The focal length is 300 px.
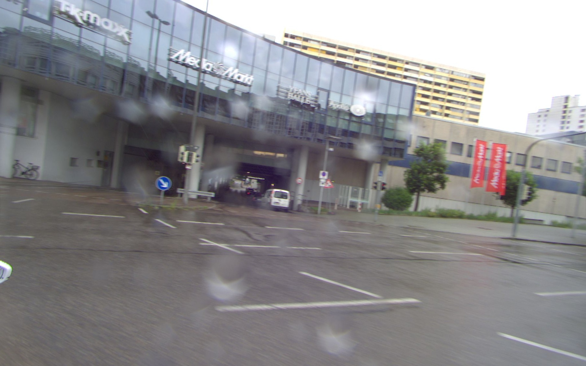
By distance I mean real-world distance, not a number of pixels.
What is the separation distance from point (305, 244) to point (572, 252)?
1382 centimetres

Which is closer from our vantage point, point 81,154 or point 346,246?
point 346,246

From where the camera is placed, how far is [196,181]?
81.1 ft

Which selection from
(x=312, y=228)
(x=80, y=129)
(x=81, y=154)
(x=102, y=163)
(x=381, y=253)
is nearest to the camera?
(x=381, y=253)

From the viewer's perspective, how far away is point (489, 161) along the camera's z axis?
31.8 meters

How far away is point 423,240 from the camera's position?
479 inches

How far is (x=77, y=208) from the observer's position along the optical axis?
32.9ft

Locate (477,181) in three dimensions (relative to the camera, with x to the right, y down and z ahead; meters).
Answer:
(18.75, -1.01, 30.91)

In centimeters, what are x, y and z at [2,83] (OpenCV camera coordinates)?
(-1631, -581, 1681)

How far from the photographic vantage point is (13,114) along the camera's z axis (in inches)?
674

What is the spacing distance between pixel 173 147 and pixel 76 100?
38.7ft

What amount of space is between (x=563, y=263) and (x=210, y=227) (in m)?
11.9

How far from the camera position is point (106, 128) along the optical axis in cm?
2827

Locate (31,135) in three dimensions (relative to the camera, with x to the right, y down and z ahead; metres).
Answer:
(-16.90, -3.46, 19.38)

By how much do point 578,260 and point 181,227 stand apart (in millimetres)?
14824

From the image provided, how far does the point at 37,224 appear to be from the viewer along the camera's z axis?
675 cm

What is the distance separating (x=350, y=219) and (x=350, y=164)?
50.4 feet

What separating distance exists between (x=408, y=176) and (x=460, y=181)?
11.4m

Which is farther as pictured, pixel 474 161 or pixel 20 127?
pixel 474 161

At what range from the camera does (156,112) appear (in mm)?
21117

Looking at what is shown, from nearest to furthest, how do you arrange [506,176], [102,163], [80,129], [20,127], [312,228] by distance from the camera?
[312,228] < [20,127] < [80,129] < [102,163] < [506,176]

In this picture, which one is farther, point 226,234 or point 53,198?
point 53,198

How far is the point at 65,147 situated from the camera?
20.7m
